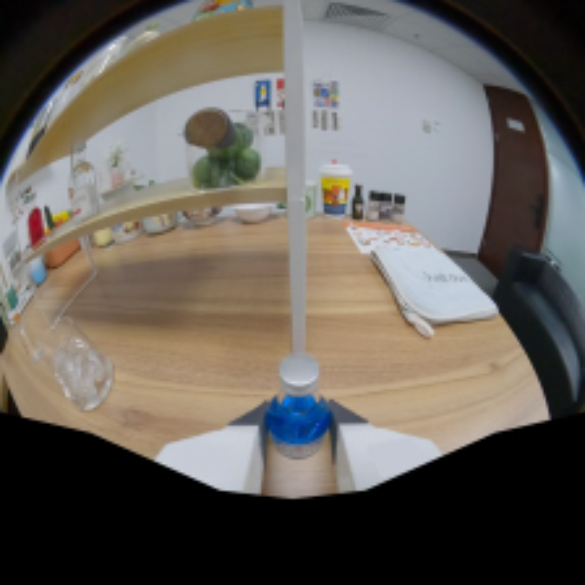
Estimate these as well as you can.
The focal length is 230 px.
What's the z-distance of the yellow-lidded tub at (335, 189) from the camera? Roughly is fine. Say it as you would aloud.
Fifty-three centimetres
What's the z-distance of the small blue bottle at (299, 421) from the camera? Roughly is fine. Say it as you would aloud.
Ten centimetres
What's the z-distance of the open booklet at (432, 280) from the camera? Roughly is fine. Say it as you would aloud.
Thirty centimetres
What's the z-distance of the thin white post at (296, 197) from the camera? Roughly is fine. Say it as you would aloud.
Thirteen centimetres
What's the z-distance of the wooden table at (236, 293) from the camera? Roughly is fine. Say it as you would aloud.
Thirty-one centimetres
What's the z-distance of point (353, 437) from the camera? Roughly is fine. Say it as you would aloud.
Eight centimetres
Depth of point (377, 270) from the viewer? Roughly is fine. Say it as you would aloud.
Thirty-six centimetres
